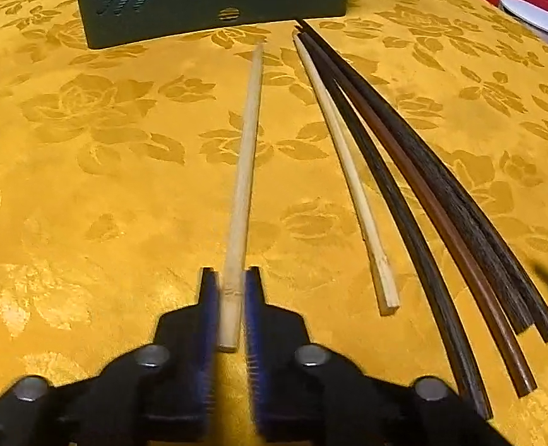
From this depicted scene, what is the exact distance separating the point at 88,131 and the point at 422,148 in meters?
0.167

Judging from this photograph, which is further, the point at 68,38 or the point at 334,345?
the point at 68,38

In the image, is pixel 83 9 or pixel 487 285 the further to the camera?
pixel 83 9

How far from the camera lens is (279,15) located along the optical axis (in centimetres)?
26.5

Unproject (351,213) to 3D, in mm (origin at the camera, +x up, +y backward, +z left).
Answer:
(4, -158, -32)

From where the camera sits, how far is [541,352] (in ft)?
0.402

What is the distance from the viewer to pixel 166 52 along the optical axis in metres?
0.228

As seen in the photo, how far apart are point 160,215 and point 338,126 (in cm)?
9.6

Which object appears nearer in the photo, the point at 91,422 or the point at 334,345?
the point at 91,422

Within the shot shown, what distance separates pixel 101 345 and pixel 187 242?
0.163ft

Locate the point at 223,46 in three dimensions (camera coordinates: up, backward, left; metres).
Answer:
(0.116, -0.236, 0.031)

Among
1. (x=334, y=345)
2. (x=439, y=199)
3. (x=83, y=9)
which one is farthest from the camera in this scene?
(x=83, y=9)

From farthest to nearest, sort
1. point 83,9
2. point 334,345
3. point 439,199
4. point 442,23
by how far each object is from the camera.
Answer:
point 442,23 → point 83,9 → point 439,199 → point 334,345

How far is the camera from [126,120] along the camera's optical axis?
0.182 m

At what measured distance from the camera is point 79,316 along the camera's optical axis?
119mm

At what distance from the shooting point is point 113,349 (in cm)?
11.4

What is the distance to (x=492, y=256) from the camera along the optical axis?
0.463 ft

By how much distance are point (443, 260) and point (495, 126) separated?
11.8cm

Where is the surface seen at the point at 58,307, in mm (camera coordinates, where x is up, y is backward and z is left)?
(-32, -120, 74)

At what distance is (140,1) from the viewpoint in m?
0.216

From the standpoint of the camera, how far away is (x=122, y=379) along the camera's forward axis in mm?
71

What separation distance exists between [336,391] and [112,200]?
120mm
